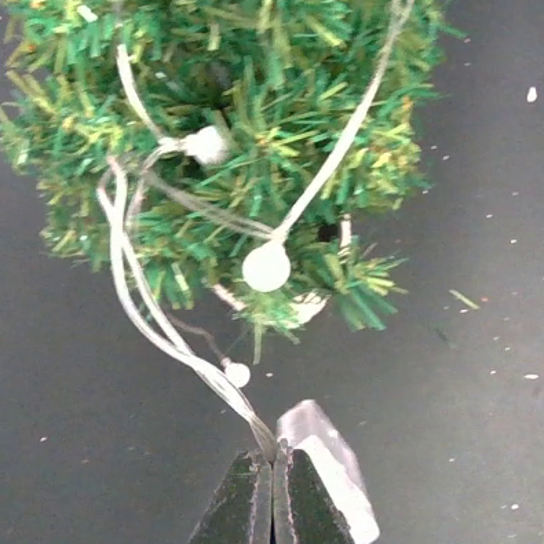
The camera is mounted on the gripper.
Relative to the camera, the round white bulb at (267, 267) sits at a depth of 19 centimetres.
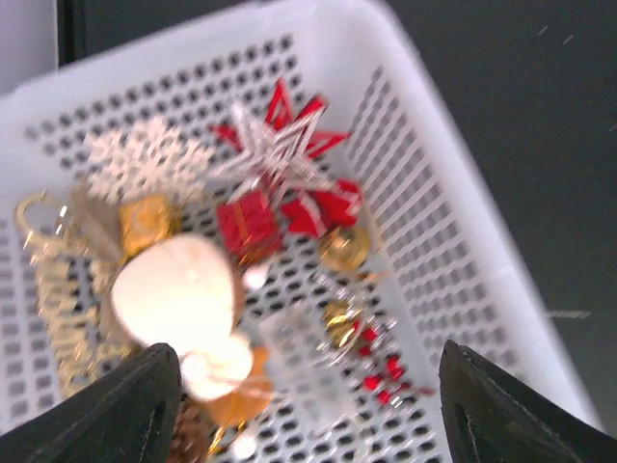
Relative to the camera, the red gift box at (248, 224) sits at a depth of 24 centimetres.
